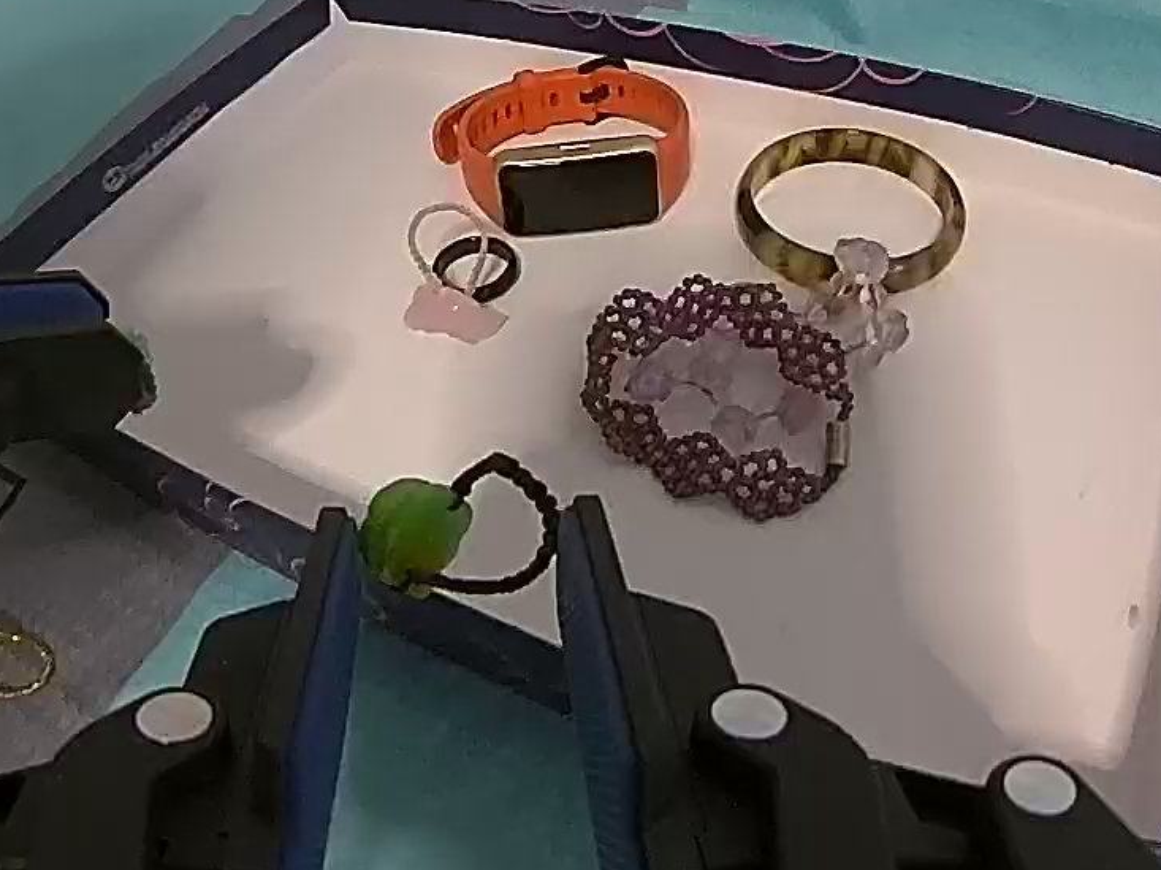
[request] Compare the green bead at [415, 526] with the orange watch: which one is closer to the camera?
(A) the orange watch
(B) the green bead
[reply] (B) the green bead
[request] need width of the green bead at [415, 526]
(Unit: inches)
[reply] 0.5 inches
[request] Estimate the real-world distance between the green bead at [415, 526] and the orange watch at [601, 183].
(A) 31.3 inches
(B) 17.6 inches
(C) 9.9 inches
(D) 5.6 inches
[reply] (D) 5.6 inches
